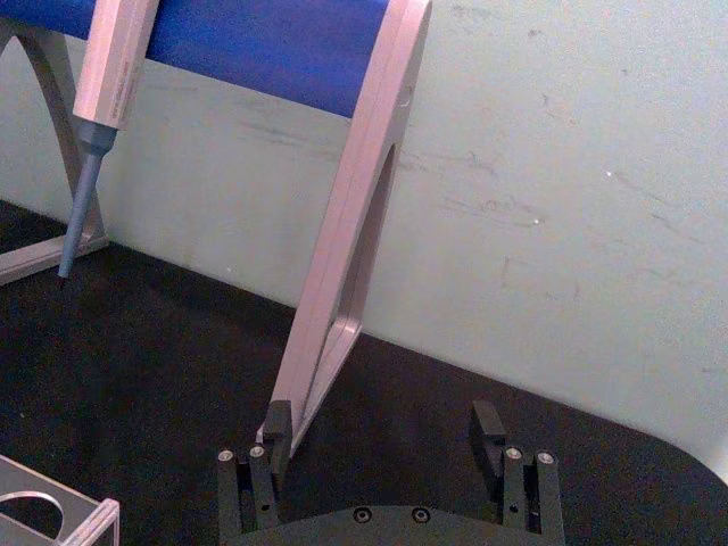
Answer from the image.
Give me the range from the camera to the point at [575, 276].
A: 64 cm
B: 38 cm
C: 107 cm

B: 38 cm

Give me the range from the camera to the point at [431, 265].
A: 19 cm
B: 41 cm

B: 41 cm

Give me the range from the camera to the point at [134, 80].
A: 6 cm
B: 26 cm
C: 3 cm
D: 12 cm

B: 26 cm

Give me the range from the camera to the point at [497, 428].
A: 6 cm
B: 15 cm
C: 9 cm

B: 15 cm

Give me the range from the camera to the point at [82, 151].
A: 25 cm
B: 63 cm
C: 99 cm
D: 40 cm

D: 40 cm

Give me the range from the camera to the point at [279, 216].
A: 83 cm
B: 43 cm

B: 43 cm

